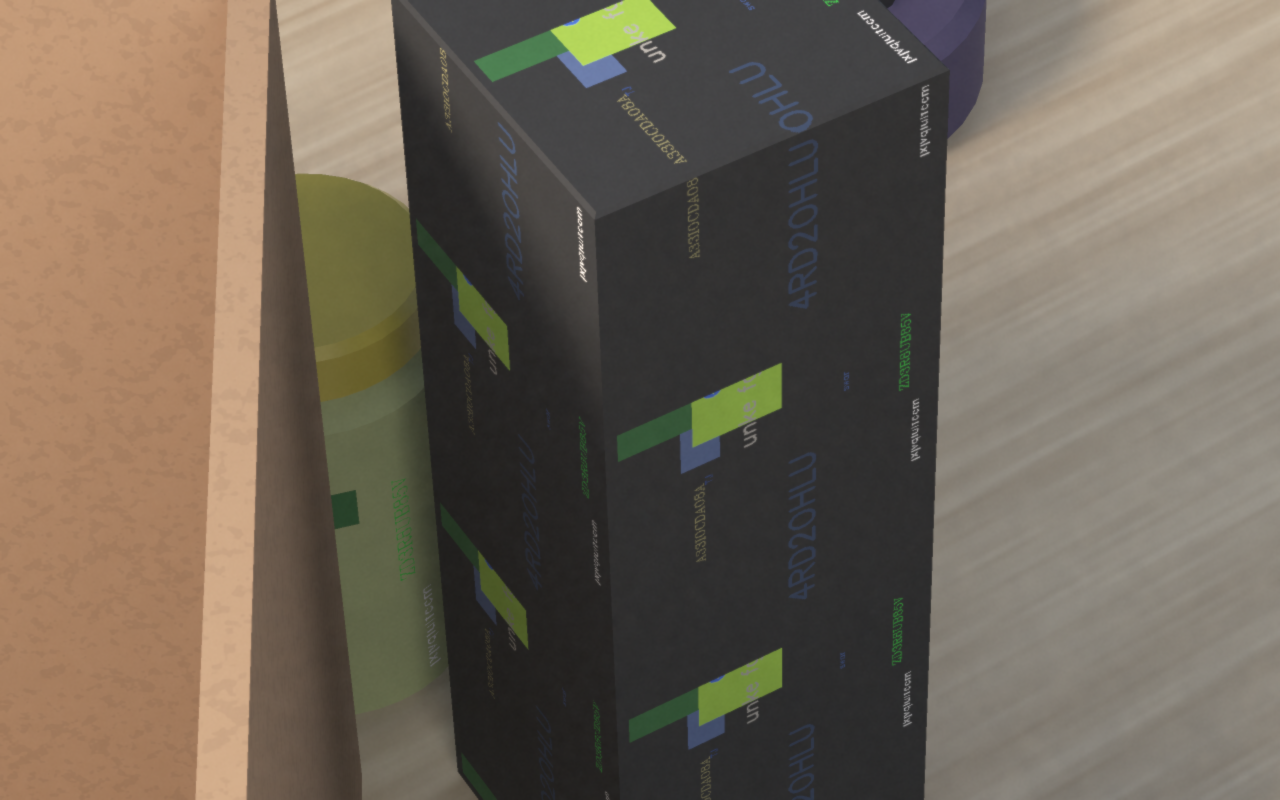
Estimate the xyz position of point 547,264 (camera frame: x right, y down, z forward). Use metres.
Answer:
(-0.016, -0.023, 0.718)

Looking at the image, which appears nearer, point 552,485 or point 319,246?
point 552,485

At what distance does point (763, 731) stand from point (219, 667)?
0.213 metres

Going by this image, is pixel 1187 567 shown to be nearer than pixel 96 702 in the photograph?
No

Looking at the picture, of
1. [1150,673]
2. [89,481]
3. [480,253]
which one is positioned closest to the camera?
[480,253]

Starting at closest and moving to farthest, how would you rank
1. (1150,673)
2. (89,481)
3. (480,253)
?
(480,253) < (89,481) < (1150,673)

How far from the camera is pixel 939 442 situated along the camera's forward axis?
0.949 metres

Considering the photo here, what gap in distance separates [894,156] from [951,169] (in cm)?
29.5

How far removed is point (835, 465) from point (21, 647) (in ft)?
0.588

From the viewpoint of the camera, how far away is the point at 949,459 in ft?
3.101

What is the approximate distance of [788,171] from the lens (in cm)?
70.9

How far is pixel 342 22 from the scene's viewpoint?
1.059m

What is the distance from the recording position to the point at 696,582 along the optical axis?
0.766 m

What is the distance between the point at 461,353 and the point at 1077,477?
212mm

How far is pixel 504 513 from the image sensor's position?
790 millimetres

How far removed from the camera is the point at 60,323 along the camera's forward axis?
77.7cm

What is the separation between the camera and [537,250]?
71.9 cm

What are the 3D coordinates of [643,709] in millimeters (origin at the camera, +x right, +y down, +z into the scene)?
(1, 57, 781)

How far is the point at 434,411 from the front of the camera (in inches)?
31.61

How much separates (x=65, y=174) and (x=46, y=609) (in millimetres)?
116

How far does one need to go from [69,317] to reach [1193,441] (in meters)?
0.287

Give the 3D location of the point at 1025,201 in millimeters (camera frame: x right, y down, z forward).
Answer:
(92, -47, 1005)

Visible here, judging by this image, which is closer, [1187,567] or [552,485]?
[552,485]
